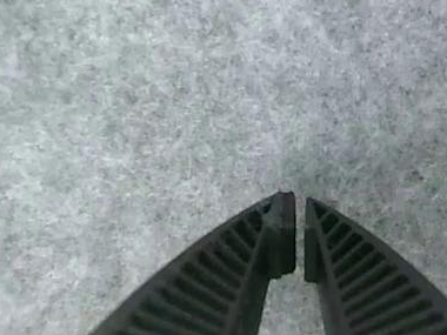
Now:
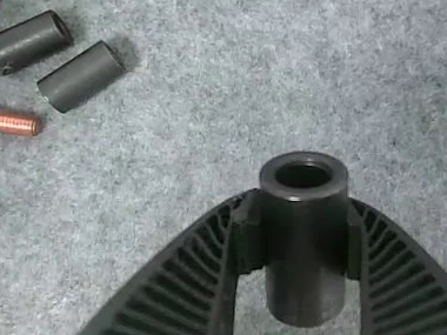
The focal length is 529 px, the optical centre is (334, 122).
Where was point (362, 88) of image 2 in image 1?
[409, 48]
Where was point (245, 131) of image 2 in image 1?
[205, 156]
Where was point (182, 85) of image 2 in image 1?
[82, 89]
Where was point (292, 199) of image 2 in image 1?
moved
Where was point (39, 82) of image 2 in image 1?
out of view
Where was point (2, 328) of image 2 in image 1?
out of view
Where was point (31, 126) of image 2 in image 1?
out of view
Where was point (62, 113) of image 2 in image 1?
out of view
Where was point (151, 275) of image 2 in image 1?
on the gripper
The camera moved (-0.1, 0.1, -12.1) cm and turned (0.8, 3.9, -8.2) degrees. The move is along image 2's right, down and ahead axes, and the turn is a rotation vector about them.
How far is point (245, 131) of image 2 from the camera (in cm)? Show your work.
Same point in image 1: (205, 156)
Lens distortion: small
With the camera's turn undone = (205, 156) rotated by (-0.8, -3.9, 8.2) degrees = (162, 142)
Disparity in x = 162 - 245 = -83 px
Pixels from centre = 162 - 334 = -172 px
Depth = (focal length * move right - pixels from centre * move ahead) / disparity = (529 * (-0.1) - (-172) * (-12.1)) / (-83) = (-52.9 - 2081.2) / (-83) = -2134.1 / (-83) = 25.7 cm
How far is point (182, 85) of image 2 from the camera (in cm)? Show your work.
Same point in image 1: (82, 89)
Lens distortion: small
With the camera's turn undone = (82, 89) rotated by (-0.8, -3.9, 8.2) degrees = (44, 56)
Disparity in x = 44 - 182 = -138 px
Pixels from centre = 44 - 334 = -290 px
Depth = (focal length * move right - pixels from centre * move ahead) / disparity = (529 * (-0.1) - (-290) * (-12.1)) / (-138) = (-52.9 - 3509) / (-138) = -3561.9 / (-138) = 25.8 cm
